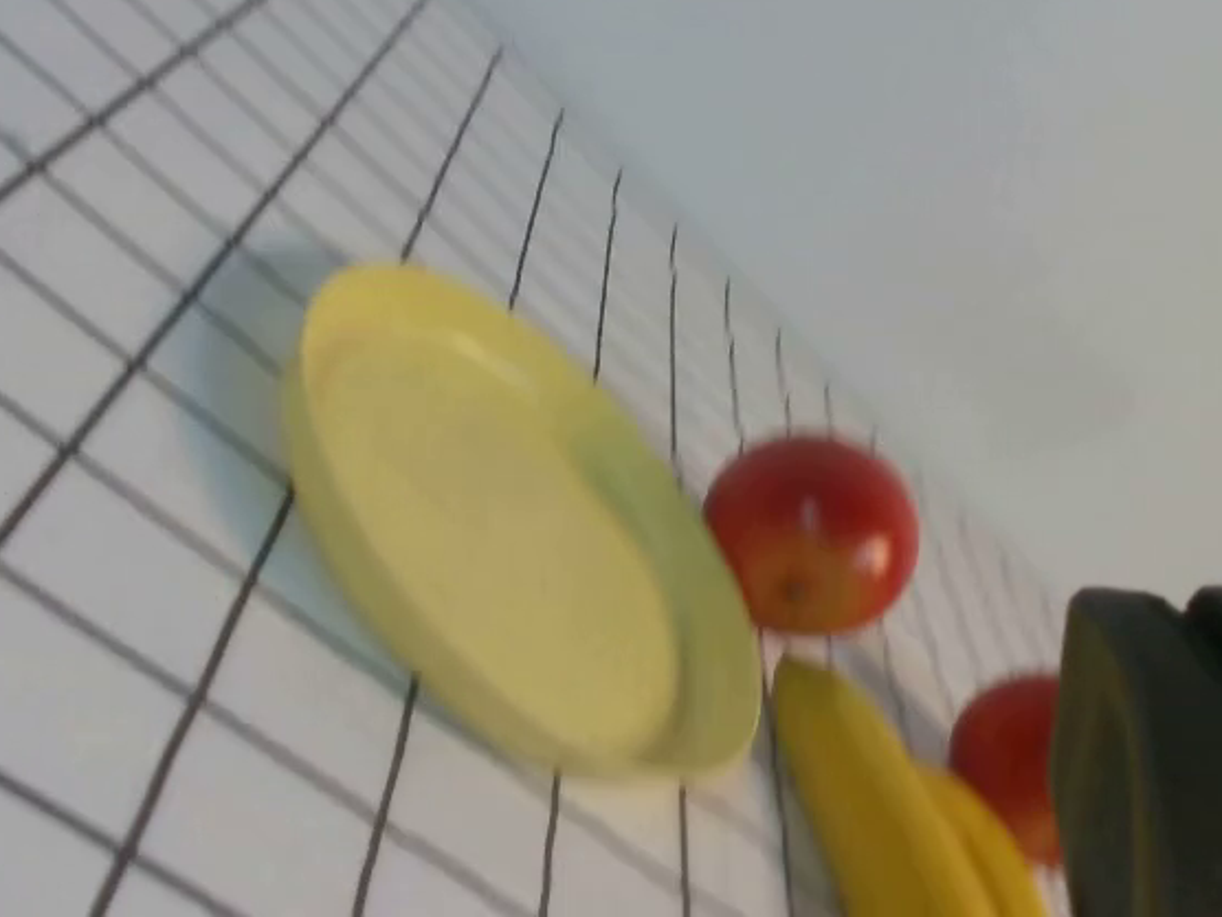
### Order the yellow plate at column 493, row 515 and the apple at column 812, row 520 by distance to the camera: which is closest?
the yellow plate

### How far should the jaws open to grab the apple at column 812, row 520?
7 cm

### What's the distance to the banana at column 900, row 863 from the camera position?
39 cm

